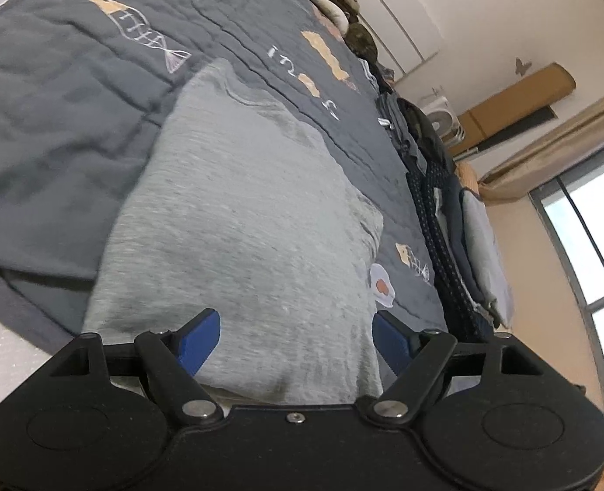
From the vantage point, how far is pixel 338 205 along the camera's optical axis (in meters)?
0.299

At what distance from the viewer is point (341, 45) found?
1.087m

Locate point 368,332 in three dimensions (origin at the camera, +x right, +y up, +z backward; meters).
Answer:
(0.055, -0.072, -0.264)

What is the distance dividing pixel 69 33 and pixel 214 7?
0.297 metres

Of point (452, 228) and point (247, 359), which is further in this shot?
point (452, 228)

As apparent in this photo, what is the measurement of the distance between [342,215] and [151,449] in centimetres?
26.6

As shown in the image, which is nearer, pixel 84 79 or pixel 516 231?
pixel 84 79

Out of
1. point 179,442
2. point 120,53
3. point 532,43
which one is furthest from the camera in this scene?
point 532,43

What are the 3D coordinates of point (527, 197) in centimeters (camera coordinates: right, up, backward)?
(123.3, 25.3, -148.0)

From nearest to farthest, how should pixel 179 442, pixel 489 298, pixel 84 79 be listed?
pixel 179 442 < pixel 84 79 < pixel 489 298

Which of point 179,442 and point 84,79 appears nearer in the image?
point 179,442

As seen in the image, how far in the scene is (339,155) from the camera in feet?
1.619

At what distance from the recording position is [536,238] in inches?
54.17

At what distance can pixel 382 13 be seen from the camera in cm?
140.9

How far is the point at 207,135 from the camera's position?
0.674ft

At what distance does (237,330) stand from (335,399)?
0.341ft

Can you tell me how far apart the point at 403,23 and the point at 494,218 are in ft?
3.887

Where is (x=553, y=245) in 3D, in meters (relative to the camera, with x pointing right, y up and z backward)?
(1.282, -0.008, -1.313)

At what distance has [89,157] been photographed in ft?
0.523

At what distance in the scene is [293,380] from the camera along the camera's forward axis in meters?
0.192

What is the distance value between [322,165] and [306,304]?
0.517 ft

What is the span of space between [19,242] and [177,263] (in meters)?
0.085

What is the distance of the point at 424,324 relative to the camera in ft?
1.530
